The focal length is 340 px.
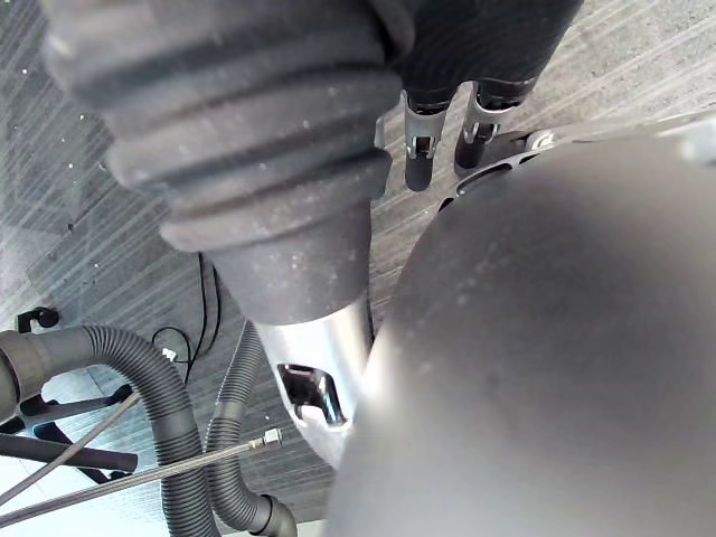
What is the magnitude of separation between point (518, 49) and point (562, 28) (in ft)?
0.045

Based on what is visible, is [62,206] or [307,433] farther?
[62,206]

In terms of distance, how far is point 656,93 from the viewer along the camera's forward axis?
48.1cm

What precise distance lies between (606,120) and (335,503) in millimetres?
650

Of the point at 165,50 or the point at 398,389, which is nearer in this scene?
the point at 165,50

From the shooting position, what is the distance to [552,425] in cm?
4.6

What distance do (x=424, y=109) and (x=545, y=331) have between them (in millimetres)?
109

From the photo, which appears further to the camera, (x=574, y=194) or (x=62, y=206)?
(x=62, y=206)

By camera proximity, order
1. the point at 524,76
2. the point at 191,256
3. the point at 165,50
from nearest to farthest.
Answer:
the point at 165,50 < the point at 524,76 < the point at 191,256

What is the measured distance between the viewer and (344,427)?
0.200 feet

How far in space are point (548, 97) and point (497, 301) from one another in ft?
1.957

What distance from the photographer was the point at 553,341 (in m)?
0.056

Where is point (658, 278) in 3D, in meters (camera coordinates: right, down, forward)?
(0.058, 0.000, 0.063)

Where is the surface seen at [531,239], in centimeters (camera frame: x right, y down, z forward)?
(4.5, -1.0, 8.4)

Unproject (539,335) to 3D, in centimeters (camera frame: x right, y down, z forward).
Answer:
(3.3, 1.0, 5.9)

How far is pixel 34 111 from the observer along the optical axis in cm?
85.2

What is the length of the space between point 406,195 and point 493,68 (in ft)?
1.831

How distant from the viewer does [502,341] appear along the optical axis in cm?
6.1

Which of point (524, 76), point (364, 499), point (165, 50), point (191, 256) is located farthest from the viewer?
point (191, 256)

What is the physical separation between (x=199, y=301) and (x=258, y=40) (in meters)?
0.849

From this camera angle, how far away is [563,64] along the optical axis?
0.507 meters

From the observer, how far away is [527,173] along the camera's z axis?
11.2cm

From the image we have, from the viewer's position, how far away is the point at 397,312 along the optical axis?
0.090 metres
